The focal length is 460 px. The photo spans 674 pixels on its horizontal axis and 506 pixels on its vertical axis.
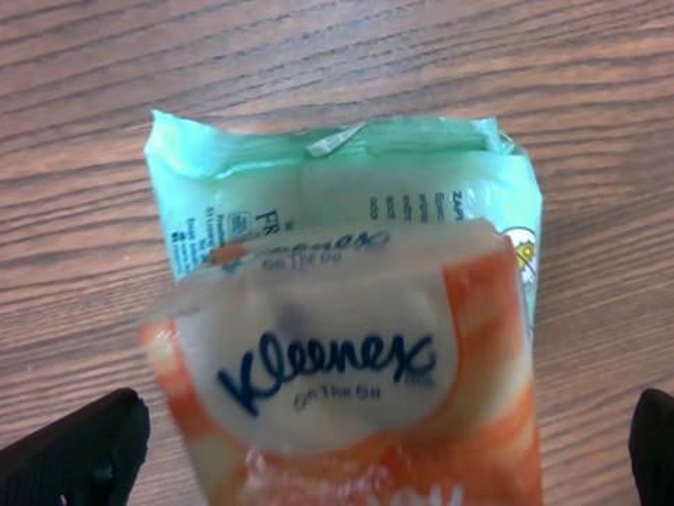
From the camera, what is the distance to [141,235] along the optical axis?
0.190m

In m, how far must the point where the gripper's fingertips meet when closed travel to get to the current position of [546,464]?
0.173

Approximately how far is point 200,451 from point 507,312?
0.157 feet

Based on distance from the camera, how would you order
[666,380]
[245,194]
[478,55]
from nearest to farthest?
[245,194] < [478,55] < [666,380]

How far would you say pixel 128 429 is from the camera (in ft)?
0.304

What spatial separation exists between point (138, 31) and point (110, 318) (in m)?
0.112

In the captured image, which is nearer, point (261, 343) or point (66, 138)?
point (261, 343)

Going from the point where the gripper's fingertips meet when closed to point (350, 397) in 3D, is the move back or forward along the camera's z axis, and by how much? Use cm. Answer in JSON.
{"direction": "back", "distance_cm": 3.2}

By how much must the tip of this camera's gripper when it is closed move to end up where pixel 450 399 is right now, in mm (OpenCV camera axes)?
(7, -14, -33)

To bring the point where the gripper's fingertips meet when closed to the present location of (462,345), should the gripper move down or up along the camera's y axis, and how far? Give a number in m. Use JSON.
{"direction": "up", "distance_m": 0.022}

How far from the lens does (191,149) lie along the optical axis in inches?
3.56

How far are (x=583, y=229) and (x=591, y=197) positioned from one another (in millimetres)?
15

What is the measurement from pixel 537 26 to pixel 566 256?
0.322 ft

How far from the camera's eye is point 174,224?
0.295 ft

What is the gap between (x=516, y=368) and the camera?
0.062m

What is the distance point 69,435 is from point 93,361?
0.454 ft

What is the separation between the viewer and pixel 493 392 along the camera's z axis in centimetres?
6.2

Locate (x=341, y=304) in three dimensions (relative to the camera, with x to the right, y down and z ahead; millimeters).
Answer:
(1, 7, 61)

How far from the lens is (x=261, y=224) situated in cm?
8.5

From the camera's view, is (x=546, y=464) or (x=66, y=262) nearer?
(x=66, y=262)

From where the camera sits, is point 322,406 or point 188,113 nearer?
point 322,406

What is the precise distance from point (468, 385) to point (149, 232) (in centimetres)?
16.1

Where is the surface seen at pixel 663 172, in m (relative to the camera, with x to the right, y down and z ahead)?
(0.146, -0.036, 0.190)

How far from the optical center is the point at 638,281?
200 millimetres

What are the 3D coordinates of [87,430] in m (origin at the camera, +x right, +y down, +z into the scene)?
(-0.042, 0.030, 0.080)

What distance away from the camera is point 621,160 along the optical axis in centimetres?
18.9

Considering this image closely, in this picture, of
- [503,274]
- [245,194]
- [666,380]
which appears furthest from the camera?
[666,380]
